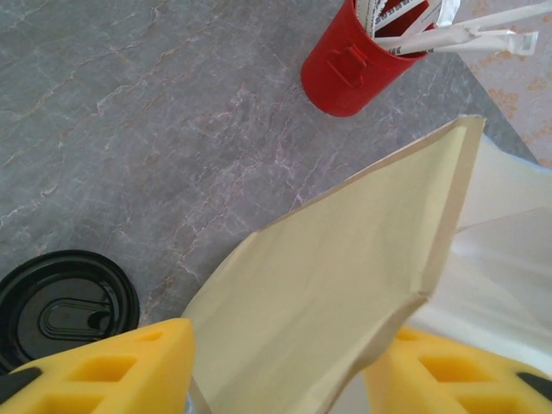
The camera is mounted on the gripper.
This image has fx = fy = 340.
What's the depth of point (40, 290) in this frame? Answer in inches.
Estimated at 9.4 inches.
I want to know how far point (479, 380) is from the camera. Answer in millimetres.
Around 64 millimetres.
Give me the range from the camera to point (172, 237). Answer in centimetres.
Close to 31.5 centimetres.
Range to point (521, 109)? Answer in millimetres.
Roughly 535 millimetres.
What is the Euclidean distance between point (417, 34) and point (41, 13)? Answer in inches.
Looks like 13.6 inches.
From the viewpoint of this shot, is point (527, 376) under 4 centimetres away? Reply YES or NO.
NO
